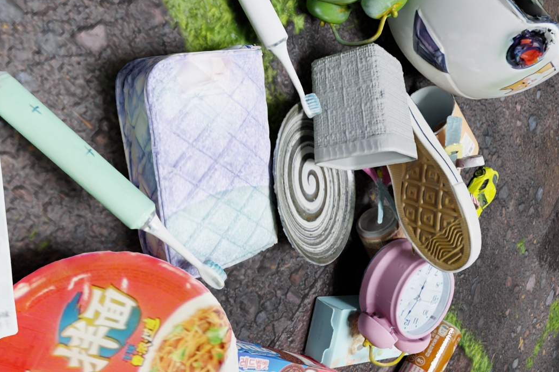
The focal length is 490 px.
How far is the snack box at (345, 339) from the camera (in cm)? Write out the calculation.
Edge pixels: (304, 352), (401, 352)
Actual span ~ 12.9 cm
Span in pixels = 401 - 304 = 97 px
Depth = focal length * actual span / span in pixels = 490 * 12.9 / 97 = 65.2 cm
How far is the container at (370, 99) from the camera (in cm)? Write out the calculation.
Edge pixels: (364, 45), (364, 168)
Actual span ~ 13.2 cm
Span in pixels = 168 - 45 = 123 px
Depth = focal length * actual span / span in pixels = 490 * 13.2 / 123 = 52.6 cm
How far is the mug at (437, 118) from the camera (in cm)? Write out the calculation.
Edge pixels: (425, 86), (469, 156)
Actual span ~ 11.4 cm
Span in pixels = sqrt((469 - 425)**2 + (156 - 86)**2) = 83 px
Depth = focal length * actual span / span in pixels = 490 * 11.4 / 83 = 67.3 cm
